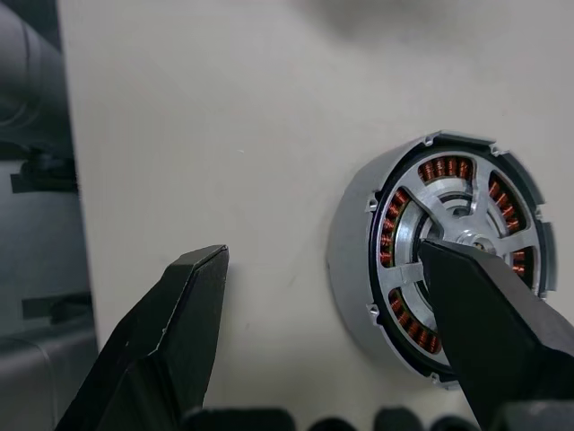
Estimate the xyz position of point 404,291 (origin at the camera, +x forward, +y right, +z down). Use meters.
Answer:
(0.116, 0.039, 0.026)

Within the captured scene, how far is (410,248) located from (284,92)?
74 mm

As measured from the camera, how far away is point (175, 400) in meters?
0.07

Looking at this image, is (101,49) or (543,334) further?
(101,49)

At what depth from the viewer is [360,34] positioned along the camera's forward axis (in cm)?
15.3

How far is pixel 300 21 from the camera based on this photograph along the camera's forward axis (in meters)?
0.14

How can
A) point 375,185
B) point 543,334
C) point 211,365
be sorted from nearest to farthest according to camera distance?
point 543,334 < point 211,365 < point 375,185

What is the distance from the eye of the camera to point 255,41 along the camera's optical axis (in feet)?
0.44

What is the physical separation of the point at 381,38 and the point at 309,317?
12.4cm

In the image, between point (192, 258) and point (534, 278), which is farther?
point (534, 278)

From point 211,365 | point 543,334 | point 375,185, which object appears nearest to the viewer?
point 543,334

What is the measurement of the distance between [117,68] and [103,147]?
0.090 ft

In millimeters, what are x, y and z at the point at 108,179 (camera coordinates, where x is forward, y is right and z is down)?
(109, -55, -11)

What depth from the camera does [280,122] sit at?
134 millimetres

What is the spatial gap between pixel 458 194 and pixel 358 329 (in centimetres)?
6.0

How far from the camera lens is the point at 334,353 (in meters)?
0.13

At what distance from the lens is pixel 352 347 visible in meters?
0.13

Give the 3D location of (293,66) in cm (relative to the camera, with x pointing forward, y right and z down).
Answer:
(13.9, 0.4, -5.8)

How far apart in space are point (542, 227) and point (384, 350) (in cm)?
7.7

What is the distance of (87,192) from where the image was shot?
107 mm

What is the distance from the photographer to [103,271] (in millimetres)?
105

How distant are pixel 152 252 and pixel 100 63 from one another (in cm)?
6.4

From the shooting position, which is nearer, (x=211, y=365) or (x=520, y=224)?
(x=211, y=365)
